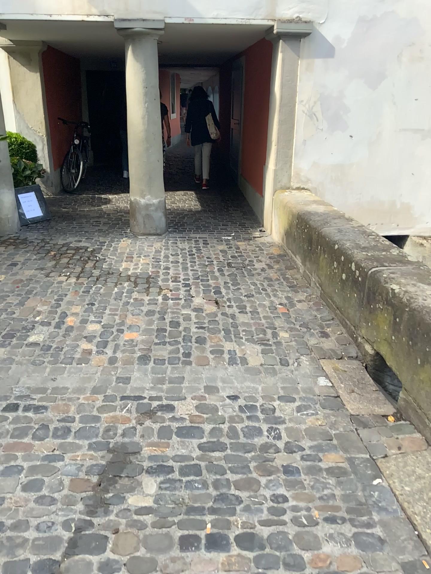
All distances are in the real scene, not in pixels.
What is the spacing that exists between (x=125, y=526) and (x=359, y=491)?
1.00 meters

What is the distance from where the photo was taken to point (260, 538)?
1.83m

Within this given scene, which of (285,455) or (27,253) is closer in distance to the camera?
(285,455)

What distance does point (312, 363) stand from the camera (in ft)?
10.2

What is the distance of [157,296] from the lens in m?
3.98

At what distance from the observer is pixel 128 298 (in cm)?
393

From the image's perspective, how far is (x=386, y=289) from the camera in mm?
2793

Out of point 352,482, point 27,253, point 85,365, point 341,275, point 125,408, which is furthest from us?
point 27,253

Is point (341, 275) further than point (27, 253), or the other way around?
point (27, 253)

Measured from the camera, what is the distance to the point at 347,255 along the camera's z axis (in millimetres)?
3396

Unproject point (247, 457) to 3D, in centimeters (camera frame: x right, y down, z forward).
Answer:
(15, 83, 224)

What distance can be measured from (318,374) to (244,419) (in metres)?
0.70

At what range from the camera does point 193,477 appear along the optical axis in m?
2.10

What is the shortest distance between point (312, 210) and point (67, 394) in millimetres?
2977

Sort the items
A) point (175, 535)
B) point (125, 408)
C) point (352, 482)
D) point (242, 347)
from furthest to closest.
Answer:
1. point (242, 347)
2. point (125, 408)
3. point (352, 482)
4. point (175, 535)

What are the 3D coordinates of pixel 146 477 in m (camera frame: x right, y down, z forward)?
(-0.30, 0.86, 2.09)

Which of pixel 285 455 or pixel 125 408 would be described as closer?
pixel 285 455

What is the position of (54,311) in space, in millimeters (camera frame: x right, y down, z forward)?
(-1230, 237, 3654)

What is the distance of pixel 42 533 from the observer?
5.86 ft

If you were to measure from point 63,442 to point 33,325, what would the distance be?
138cm

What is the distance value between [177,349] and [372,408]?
49.8 inches

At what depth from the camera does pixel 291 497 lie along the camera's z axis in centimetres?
203

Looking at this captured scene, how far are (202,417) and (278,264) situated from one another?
2566 mm
